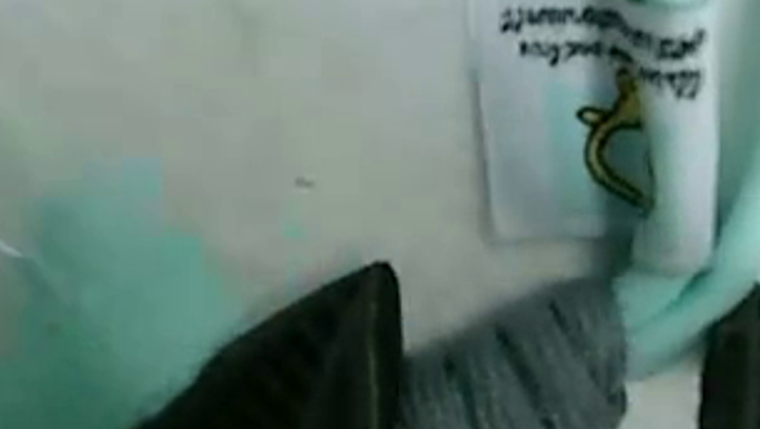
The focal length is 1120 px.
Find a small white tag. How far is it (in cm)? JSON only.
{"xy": [599, 81], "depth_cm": 13.6}
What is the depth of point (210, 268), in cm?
14.5
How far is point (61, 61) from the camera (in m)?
0.139
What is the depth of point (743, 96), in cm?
13.8
